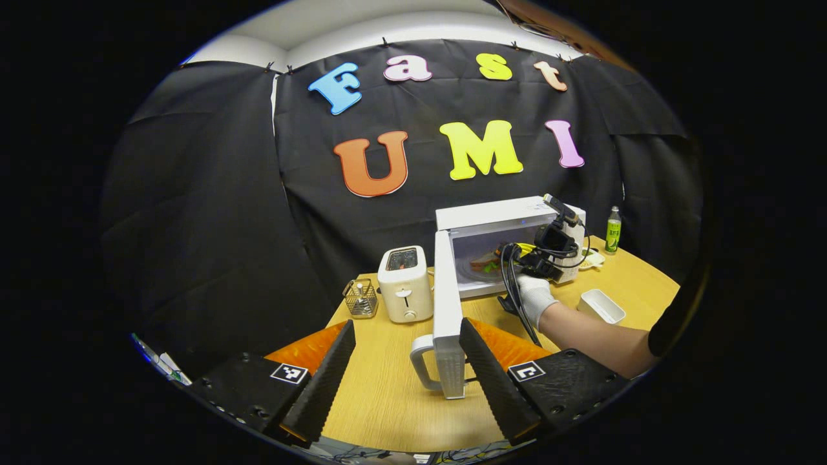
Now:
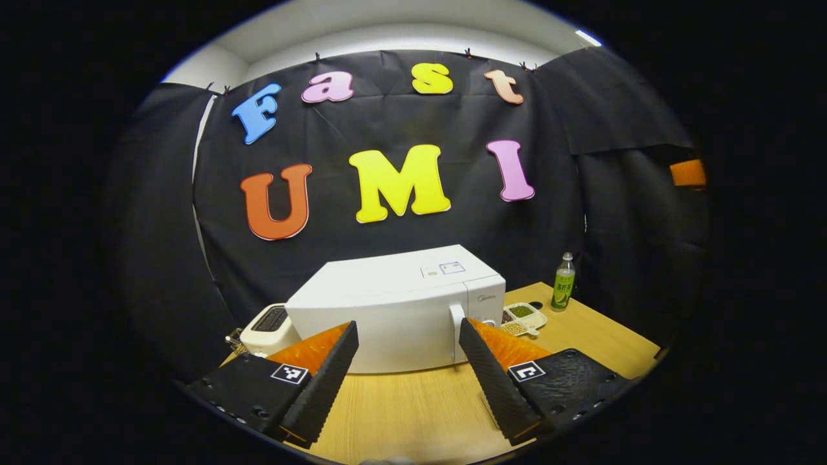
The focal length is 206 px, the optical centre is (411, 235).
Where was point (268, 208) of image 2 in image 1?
[366, 169]
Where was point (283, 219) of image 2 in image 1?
[383, 178]
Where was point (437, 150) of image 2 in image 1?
[508, 124]
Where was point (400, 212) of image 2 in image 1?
[485, 171]
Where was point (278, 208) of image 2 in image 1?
[377, 169]
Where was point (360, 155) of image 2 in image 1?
[449, 126]
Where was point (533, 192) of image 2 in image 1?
[583, 161]
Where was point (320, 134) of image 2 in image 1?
[409, 107]
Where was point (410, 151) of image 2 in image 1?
[488, 124]
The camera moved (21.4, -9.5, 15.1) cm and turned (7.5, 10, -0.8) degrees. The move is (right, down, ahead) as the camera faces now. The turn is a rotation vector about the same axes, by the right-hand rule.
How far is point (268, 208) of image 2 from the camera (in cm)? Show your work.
Same point in image 1: (366, 169)
Lens distortion: too large to triangulate
Depth by eye ≈ 62.2 cm
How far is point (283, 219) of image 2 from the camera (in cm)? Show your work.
Same point in image 1: (383, 178)
Lens distortion: too large to triangulate
Depth by eye ≈ 64.2 cm
